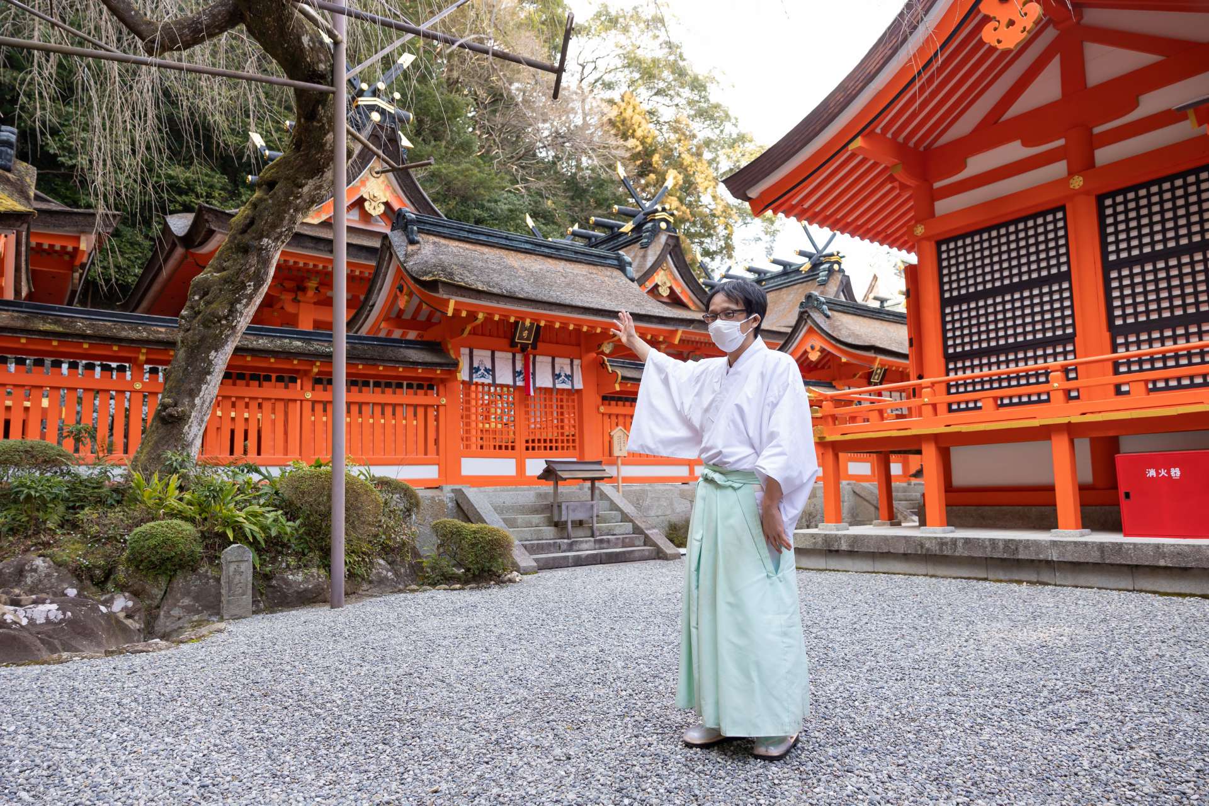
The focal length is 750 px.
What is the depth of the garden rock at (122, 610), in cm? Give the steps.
Edges: (102, 596), (144, 628)
Actual span ≈ 36.9 cm
Span in the image = √((144 − 102)² + (628 − 596)²) = 53 px
Distance from the camera = focal length × actual span ÷ span in the image = 750 × 36.9 ÷ 53 = 522.2 cm
